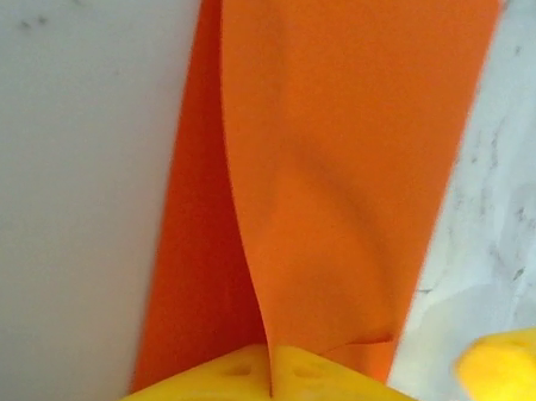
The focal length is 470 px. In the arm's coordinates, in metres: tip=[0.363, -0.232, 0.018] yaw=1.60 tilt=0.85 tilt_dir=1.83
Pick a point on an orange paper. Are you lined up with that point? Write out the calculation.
Orange paper: pixel (344, 49)
Spot straight below the gripper: (246, 356)
Offset right in the image ≈ 0.029 m
Offset up in the image ≈ 0.062 m
Image right, in the arm's axes = (cos(yaw), sin(yaw)) = (cos(1.60), sin(1.60)) = (-0.029, 1.000)
Image up, in the arm's axes = (-sin(yaw), cos(yaw)) = (-1.000, -0.029)
Move = offset right × image right + offset up × image up = 0.029 × (-0.029, 1.000) + 0.062 × (-1.000, -0.029) = (-0.063, 0.027) m
New position = tip + move = (0.363, -0.232) + (-0.063, 0.027) = (0.300, -0.205) m
Length of the move = √((-0.063)² + 0.027²) = 0.069 m
Lined up (within 0.02 m)? 0.069 ≥ 0.02, so no
